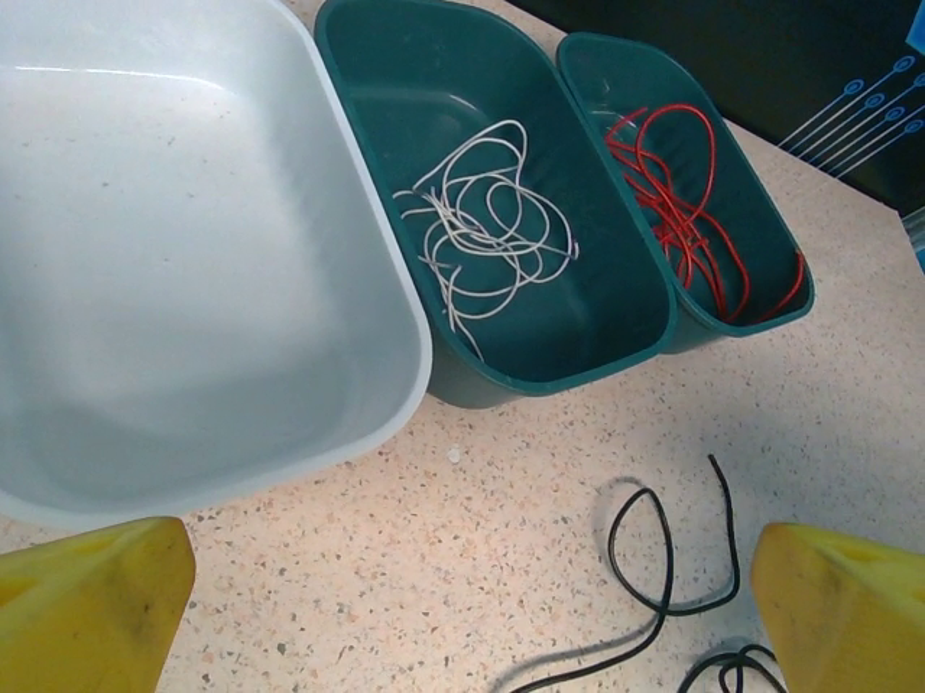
In camera coordinates, the end tub at pixel (600, 74) has a depth of 0.44 metres.
The mid tub at pixel (383, 101) sits 0.37 metres from the camera.
The planar move that aligns the end effector with the mid tub at pixel (383, 101) is 0.06 metres left and 0.05 metres up.
To center the end tub at pixel (600, 74) on the tool axis, the gripper moves 0.10 metres right and 0.06 metres up.
The arm's lateral step to align the jaws with the white tub at pixel (175, 260) is 0.14 metres left.
